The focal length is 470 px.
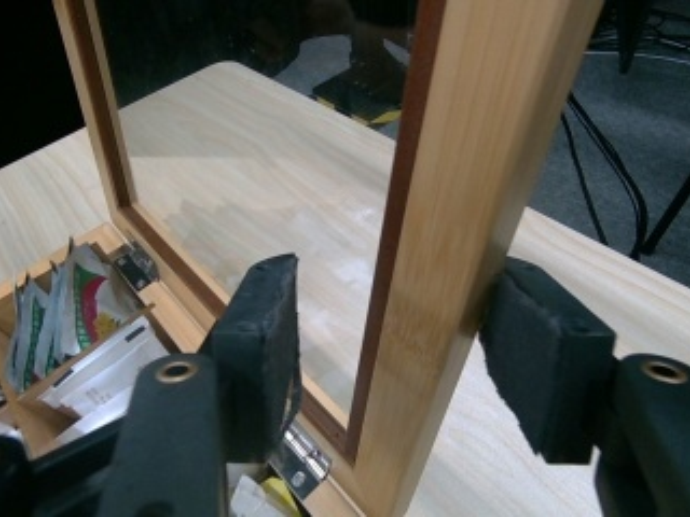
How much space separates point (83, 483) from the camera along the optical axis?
0.062 metres

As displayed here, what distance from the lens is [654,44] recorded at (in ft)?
5.498

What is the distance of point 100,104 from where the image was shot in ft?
0.740

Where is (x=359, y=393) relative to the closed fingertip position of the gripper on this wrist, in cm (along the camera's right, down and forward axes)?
(-0.5, 3.2, 2.8)

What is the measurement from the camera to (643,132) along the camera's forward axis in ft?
4.460

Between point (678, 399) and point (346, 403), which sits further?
point (346, 403)

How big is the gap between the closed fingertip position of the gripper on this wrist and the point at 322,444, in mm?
86

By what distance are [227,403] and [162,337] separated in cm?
18.0

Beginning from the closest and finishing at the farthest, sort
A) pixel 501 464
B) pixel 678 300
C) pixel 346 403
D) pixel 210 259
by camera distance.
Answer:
pixel 346 403
pixel 210 259
pixel 501 464
pixel 678 300

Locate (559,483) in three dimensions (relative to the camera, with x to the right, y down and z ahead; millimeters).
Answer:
(106, 111, 229)

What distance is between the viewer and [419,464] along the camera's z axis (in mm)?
135

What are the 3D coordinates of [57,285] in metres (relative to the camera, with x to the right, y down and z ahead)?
(-0.148, 0.014, 0.240)

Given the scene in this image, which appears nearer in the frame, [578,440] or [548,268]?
[578,440]

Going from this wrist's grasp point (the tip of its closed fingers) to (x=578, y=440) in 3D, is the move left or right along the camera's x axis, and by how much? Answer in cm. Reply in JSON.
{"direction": "right", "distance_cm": 2.8}

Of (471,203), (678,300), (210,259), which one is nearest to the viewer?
(471,203)

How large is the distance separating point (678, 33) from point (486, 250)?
85.12 inches

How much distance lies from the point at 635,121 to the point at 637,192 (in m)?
0.332

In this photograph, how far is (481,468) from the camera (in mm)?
237

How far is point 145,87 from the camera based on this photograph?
195mm

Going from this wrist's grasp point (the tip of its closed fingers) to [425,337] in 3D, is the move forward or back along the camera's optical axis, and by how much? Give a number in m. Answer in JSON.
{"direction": "back", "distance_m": 0.021}

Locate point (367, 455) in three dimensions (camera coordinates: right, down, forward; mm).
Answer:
(7, 63, 149)

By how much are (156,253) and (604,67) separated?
1821 mm

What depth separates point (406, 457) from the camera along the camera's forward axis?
124mm

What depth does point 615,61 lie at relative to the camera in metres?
1.629

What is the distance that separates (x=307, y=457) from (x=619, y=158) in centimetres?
141.3

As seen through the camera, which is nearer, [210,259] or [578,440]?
[578,440]

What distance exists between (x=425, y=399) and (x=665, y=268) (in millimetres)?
1189
